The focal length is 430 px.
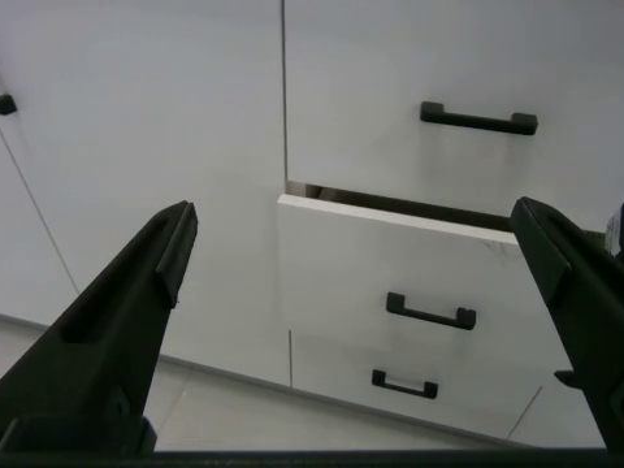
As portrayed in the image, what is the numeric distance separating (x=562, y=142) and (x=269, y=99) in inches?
10.76

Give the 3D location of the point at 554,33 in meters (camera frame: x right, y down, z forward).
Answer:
(0.190, -0.158, 0.329)

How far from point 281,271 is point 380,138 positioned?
0.220m

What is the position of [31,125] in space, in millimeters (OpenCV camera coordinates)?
(-330, -128, 516)

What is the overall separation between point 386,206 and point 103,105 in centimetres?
32.6

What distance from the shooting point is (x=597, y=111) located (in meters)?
0.354

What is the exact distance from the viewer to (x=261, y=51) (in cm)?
39.4

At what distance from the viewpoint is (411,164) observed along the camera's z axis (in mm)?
422

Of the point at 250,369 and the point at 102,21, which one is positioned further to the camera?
the point at 250,369

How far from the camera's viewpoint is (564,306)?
10.1cm

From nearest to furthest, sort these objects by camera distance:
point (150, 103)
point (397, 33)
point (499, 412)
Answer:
1. point (397, 33)
2. point (150, 103)
3. point (499, 412)

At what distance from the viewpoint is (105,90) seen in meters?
0.461

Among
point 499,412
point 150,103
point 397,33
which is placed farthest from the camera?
point 499,412

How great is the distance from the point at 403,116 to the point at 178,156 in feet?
0.825

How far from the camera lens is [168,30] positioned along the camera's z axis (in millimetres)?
406

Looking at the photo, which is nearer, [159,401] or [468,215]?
[468,215]

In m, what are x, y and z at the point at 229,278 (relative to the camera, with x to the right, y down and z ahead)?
(-0.110, 0.061, 0.581)

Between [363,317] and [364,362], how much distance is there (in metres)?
0.094

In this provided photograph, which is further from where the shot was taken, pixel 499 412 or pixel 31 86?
pixel 499 412

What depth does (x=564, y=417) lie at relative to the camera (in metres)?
0.592

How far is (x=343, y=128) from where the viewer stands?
1.371 ft

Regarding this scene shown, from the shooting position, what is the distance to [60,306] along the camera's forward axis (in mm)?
729

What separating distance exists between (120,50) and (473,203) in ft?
1.265
